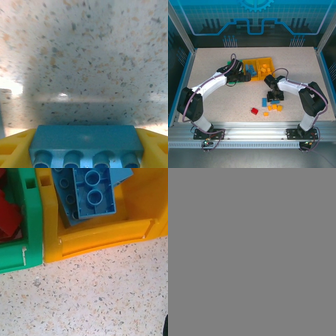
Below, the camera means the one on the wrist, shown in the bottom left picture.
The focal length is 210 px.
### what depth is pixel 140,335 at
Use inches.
Close to 9.6 inches.

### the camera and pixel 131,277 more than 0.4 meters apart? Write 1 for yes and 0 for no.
0

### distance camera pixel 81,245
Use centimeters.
I'd say 18.0 centimeters.

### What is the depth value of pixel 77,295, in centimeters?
Roughly 22.0 centimeters.

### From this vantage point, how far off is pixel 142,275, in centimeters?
That's 24.8 centimeters.

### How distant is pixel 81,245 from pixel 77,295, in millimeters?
I get 66 millimeters.

